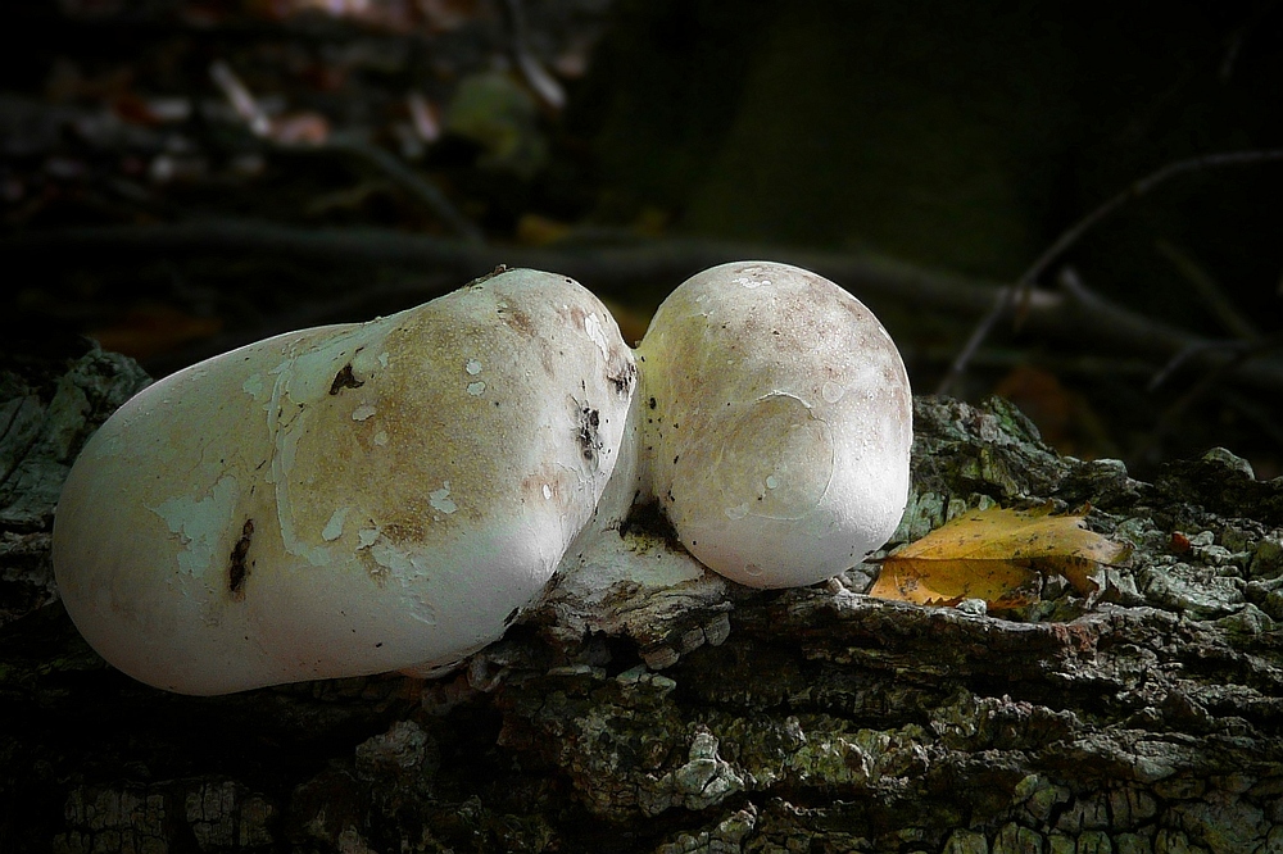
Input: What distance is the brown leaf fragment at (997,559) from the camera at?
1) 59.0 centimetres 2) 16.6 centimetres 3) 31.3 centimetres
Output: 3) 31.3 centimetres
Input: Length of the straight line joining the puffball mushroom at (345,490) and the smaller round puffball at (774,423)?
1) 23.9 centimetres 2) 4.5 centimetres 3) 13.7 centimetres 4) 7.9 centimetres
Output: 4) 7.9 centimetres
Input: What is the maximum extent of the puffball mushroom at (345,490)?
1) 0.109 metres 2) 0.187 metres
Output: 1) 0.109 metres
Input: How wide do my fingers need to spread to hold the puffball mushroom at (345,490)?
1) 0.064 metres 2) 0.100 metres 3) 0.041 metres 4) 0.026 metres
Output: 1) 0.064 metres
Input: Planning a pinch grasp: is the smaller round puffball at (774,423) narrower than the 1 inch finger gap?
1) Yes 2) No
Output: 2) No
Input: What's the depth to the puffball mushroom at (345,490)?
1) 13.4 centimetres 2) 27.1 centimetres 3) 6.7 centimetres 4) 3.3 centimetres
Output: 2) 27.1 centimetres
